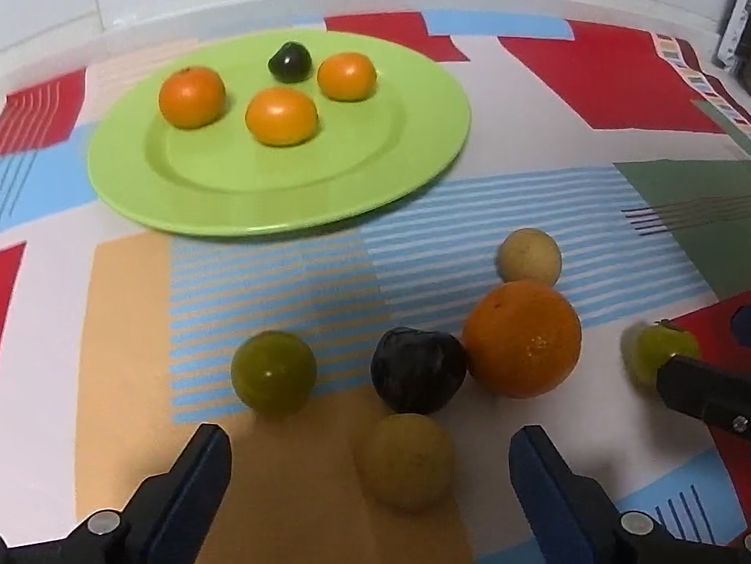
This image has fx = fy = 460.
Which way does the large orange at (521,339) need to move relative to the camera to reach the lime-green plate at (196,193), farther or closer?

farther

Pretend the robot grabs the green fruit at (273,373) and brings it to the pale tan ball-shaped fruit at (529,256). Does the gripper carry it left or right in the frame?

right

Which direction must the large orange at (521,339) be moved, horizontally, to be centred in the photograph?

left

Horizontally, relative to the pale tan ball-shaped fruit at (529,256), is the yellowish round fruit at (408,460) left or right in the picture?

left

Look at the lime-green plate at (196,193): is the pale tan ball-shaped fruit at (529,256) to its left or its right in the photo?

right

